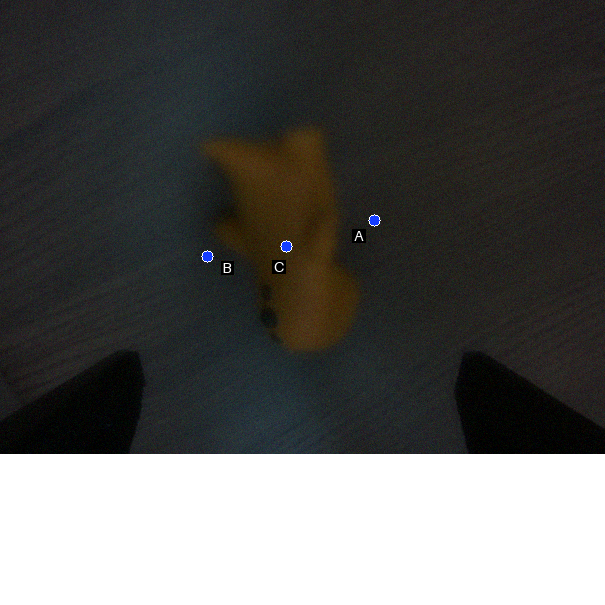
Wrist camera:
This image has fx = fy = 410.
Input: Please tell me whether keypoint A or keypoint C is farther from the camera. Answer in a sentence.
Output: My answer is keypoint A.
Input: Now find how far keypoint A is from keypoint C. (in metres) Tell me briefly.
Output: Roughly 0.096 meters.
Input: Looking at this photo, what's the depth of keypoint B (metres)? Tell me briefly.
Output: About 0.286 meters from the camera.
